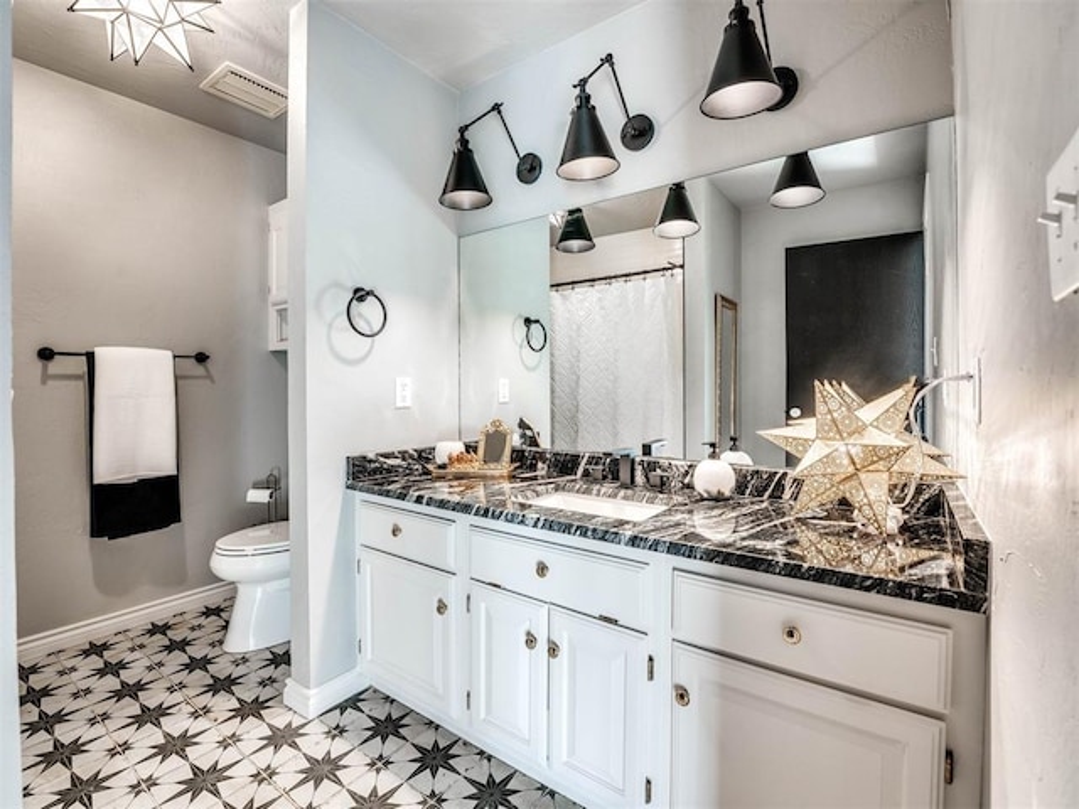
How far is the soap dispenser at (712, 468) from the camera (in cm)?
170.7
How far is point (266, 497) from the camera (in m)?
3.262
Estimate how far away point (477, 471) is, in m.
2.188
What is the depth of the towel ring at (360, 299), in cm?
216.6
